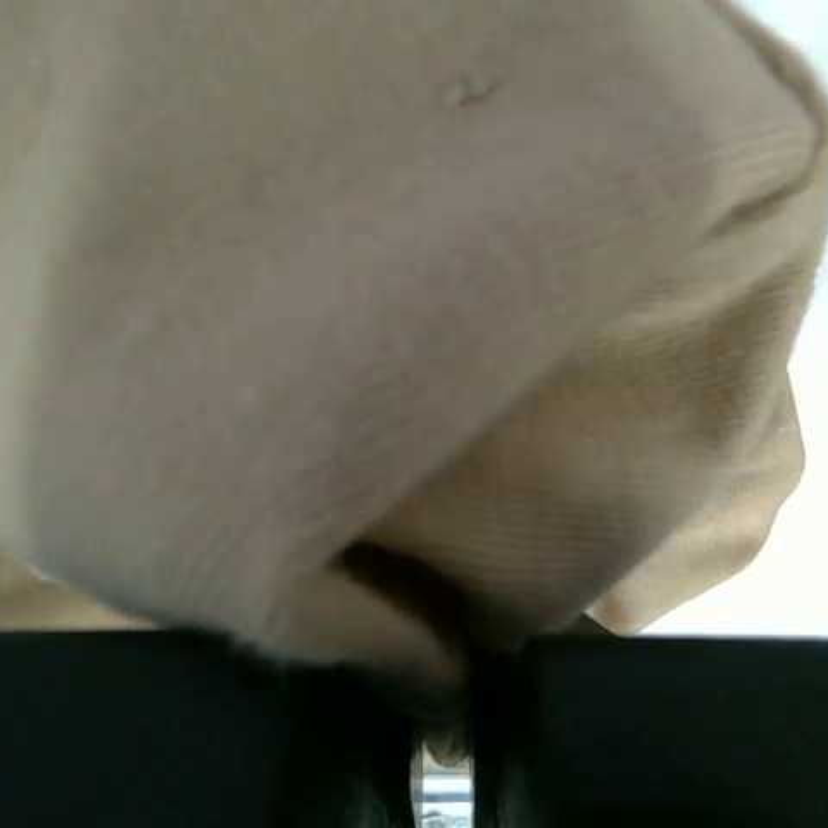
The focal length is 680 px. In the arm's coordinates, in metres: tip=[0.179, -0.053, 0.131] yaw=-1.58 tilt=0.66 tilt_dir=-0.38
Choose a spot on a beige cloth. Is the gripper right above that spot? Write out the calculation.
Beige cloth: at (285, 280)
Going straight down, the gripper lands at: (365, 388)
Gap right in the picture ≈ -0.034 m
Gap up in the picture ≈ 0.054 m
Picture right, in the arm's axes = (cos(yaw), sin(yaw)) = (cos(-1.58), sin(-1.58)) = (-0.009, -1.000)
Picture up, in the arm's axes = (-sin(yaw), cos(yaw)) = (1.000, -0.009)
Move = gap right × picture right + gap up × picture up = -0.034 × (-0.009, -1.000) + 0.054 × (1.000, -0.009) = (0.054, 0.034) m
Target = tip + move = (0.179, -0.053) + (0.054, 0.034) = (0.233, -0.019) m
Length of the move = √(0.054² + 0.034²) = 0.064 m
Lined up (within 0.02 m)? 0.064 ≥ 0.02, so no
